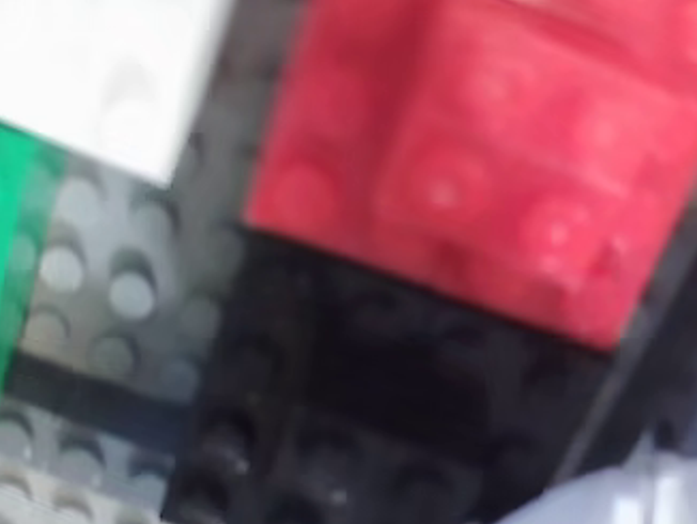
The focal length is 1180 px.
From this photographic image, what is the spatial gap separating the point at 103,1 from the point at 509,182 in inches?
1.30

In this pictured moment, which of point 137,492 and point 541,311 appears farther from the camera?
point 137,492

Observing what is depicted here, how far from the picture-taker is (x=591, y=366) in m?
0.097

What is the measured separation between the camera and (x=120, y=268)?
117mm

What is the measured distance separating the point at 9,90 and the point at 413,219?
0.109 ft

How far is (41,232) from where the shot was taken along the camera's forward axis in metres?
0.111

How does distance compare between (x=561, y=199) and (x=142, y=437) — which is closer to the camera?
(x=561, y=199)

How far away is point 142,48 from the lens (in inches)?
3.34

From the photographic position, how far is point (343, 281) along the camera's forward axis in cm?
9.4

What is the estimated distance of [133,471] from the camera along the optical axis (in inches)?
4.62

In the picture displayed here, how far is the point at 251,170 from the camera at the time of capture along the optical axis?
0.366 ft

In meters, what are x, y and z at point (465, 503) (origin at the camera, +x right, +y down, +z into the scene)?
(0.010, 0.021, 0.098)

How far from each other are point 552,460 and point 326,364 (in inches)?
0.86

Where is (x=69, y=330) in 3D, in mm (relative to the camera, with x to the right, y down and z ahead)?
(-30, 7, 119)

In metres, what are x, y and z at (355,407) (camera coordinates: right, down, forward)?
(0.001, 0.012, 0.096)

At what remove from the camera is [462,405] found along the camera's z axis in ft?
0.321

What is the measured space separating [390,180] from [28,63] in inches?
1.17

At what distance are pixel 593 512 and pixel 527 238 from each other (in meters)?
0.031

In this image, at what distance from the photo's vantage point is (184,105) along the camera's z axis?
8.8 centimetres
